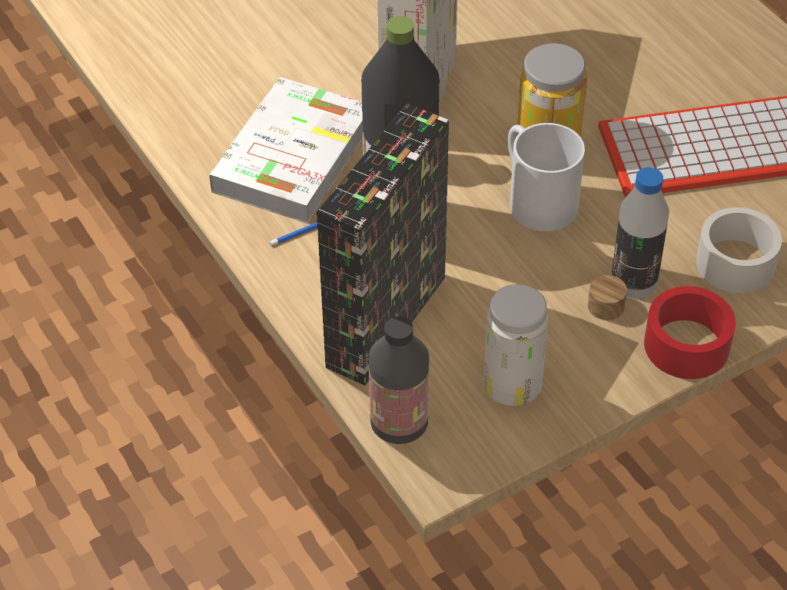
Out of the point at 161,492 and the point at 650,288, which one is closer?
the point at 650,288

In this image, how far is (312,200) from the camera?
212.2cm

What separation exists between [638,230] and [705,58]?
0.46 metres

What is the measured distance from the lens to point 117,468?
274.7 cm

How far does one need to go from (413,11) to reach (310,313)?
375 mm

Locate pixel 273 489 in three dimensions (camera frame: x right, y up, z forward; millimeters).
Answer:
(-188, -305, 2718)

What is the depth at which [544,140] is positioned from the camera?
2.11 metres

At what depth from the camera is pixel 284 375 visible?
2.87 m

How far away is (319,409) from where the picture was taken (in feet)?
9.25

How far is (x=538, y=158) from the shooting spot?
213.5cm

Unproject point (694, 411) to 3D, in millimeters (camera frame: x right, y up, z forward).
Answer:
(487, -189, 2813)

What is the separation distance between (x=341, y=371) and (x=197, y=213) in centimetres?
31.3

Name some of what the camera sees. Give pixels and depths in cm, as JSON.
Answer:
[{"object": "bottle", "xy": [641, 234], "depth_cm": 196.2}]

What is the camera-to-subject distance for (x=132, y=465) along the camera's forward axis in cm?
275.1

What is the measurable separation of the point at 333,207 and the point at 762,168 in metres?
0.65

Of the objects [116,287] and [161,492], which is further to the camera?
[116,287]

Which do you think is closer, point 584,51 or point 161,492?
point 584,51

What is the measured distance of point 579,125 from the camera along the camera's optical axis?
215.0 cm
